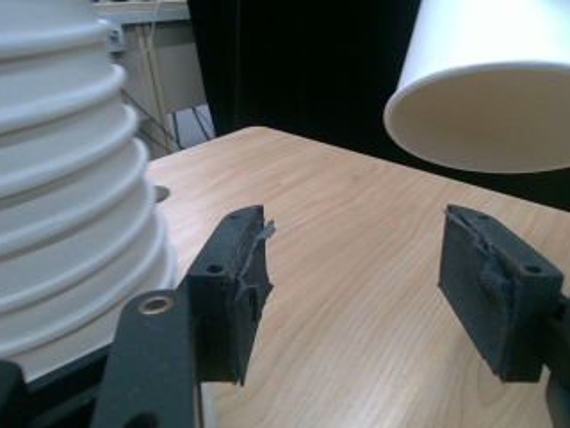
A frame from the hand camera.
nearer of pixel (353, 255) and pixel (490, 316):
Pixel (490, 316).
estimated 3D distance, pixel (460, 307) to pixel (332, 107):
127.9 cm.
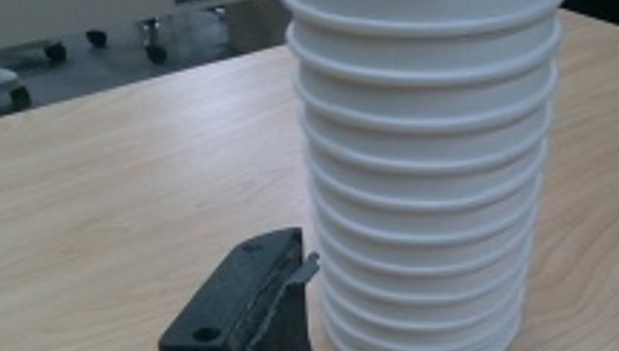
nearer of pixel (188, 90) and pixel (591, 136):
Pixel (591, 136).
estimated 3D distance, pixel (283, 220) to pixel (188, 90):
19.5 cm.
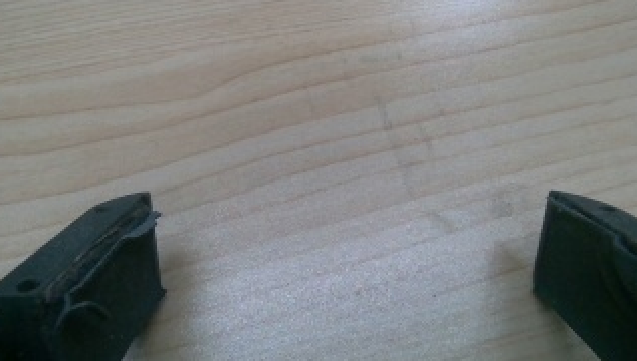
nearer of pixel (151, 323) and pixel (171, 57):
Pixel (151, 323).
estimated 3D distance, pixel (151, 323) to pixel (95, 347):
3.4 cm.
